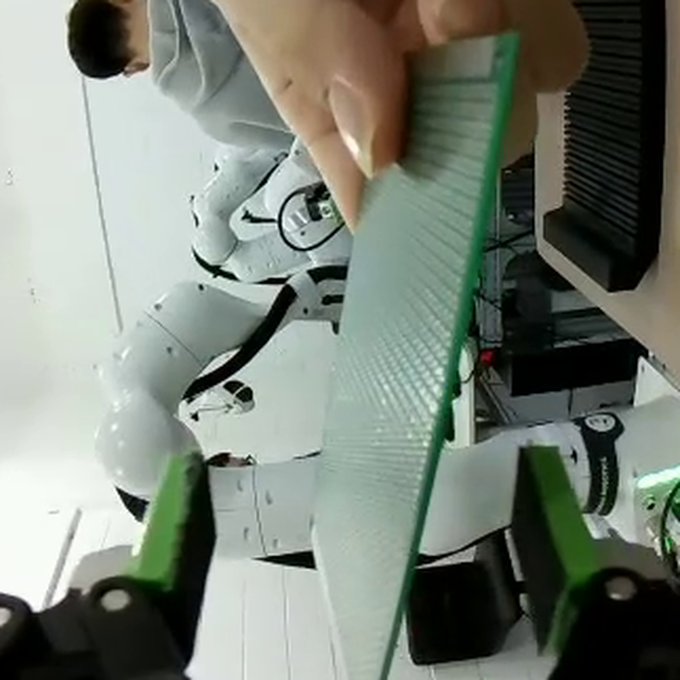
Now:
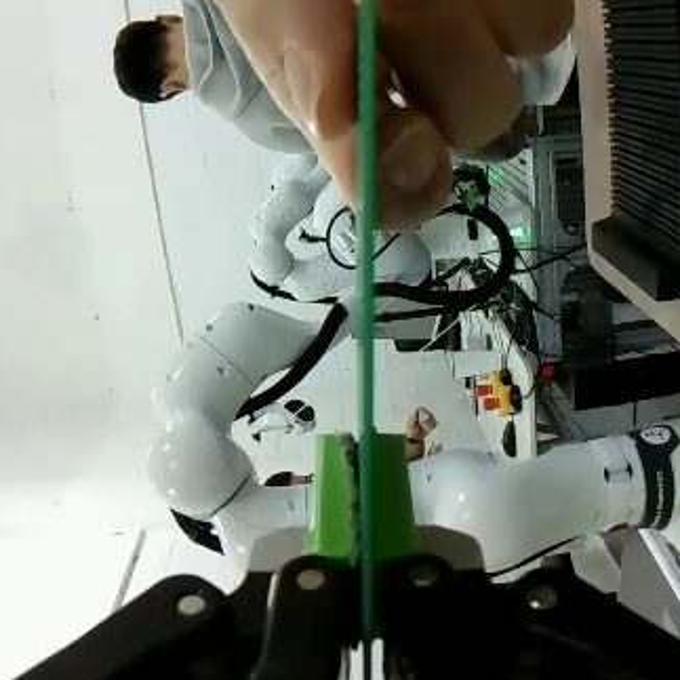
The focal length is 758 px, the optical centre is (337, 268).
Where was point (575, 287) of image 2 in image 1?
[515, 274]
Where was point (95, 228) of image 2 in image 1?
[34, 203]
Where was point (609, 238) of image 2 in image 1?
[560, 229]
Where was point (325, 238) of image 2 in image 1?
[274, 220]
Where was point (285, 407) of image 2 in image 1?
[224, 387]
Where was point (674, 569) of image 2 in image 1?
hidden
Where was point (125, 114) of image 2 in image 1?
[67, 85]
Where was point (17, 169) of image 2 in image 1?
out of view
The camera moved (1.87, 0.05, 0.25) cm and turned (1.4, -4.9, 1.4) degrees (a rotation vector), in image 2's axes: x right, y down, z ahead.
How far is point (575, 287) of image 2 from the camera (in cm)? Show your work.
Match in image 1: (515, 274)
Lens distortion: too large to triangulate
Depth: about 208.7 cm
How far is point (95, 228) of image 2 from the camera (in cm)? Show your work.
Match in image 1: (34, 203)
Lens distortion: too large to triangulate
Depth: about 512.5 cm
